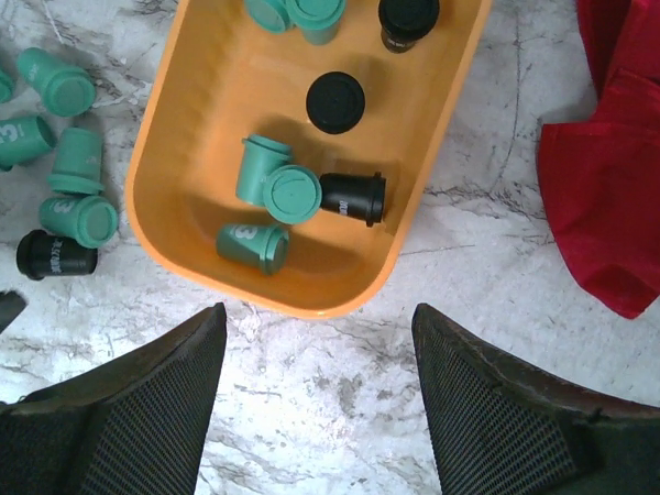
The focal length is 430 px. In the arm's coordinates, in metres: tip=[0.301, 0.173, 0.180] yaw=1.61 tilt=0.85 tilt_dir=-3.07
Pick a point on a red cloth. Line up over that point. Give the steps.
Red cloth: at (615, 165)
Where the gripper would land: (326, 289)
Offset right in the image ≈ 0.189 m
Offset up in the image ≈ 0.081 m
Image right, in the arm's axes = (cos(yaw), sin(yaw)) = (cos(1.61), sin(1.61)) = (-0.039, 0.999)
Image up, in the arm's axes = (-sin(yaw), cos(yaw)) = (-0.999, -0.039)
Move = offset right · image right + offset up · image up = 0.189 · (-0.039, 0.999) + 0.081 · (-0.999, -0.039) = (-0.088, 0.186) m
Goal = tip + move = (0.301, 0.173) + (-0.088, 0.186) = (0.213, 0.359) m
Distance to move = √((-0.088)² + 0.186²) = 0.206 m
Already lined up (within 0.02 m)? 0.206 ≥ 0.02, so no
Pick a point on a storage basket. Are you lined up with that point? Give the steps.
Storage basket: at (301, 295)
Where the gripper would land: (326, 289)
Offset right in the image ≈ -0.015 m
Offset up in the image ≈ -0.003 m
Image right, in the arm's axes = (cos(yaw), sin(yaw)) = (cos(1.61), sin(1.61)) = (-0.039, 0.999)
Image up, in the arm's axes = (-sin(yaw), cos(yaw)) = (-0.999, -0.039)
Move = offset right · image right + offset up · image up = -0.015 · (-0.039, 0.999) + (-0.003) · (-0.999, -0.039) = (0.004, -0.015) m
Goal = tip + move = (0.301, 0.173) + (0.004, -0.015) = (0.305, 0.158) m
Distance to move = √(0.004² + (-0.015)²) = 0.016 m
Lined up (within 0.02 m)? 0.016 < 0.02, so yes
